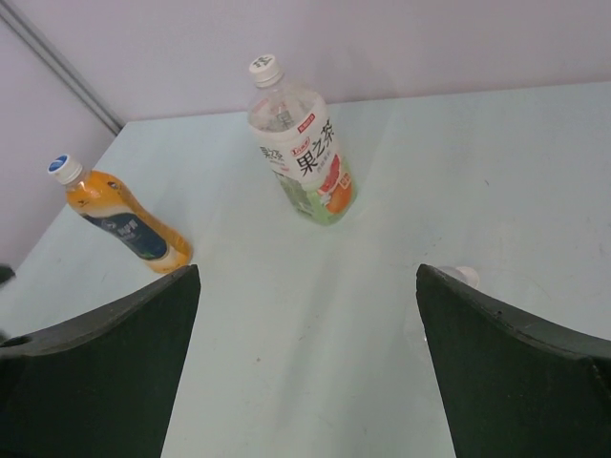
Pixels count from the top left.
To push the orange-drink bottle at (98, 196) off the farther of the photo's left and right edges, which side of it do I poke, left or right?
left

Is a rightward move in the image the correct choice for getting from the whitish translucent cap at (265, 71) to the orange-drink bottle at (98, 196)?
no

With y measured upward from the image's bottom edge, which of the whitish translucent cap at (265, 71) or the orange-drink bottle at (98, 196) comes first when sorting by y descending?
the whitish translucent cap

To crop the whitish translucent cap at (265, 71) out of the photo while keeping the orange-drink bottle at (98, 196), which edge should you trim from: top or bottom?
top

